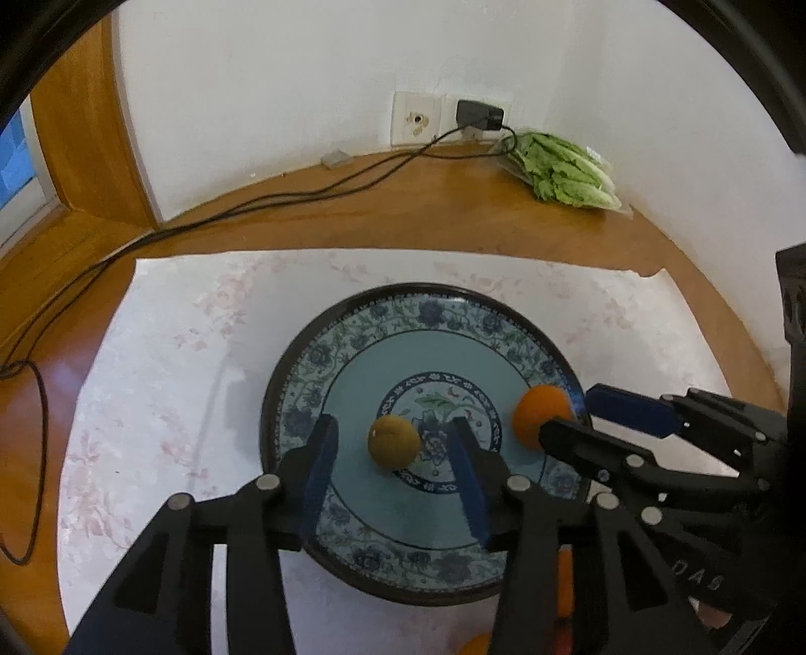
(1) Hey, can you tell me if the small yellow-brown fruit @ x=393, y=442 is wider than 2in?
Solution: Nope
(2) In camera terms, the target is the small yellow-brown fruit @ x=393, y=442: what left/right, up/down and forward/back move should the blue-patterned plate @ x=423, y=353 make to get there? Report lengths in inches.
Solution: 0.7 to the left / 1.5 down / 1.9 back
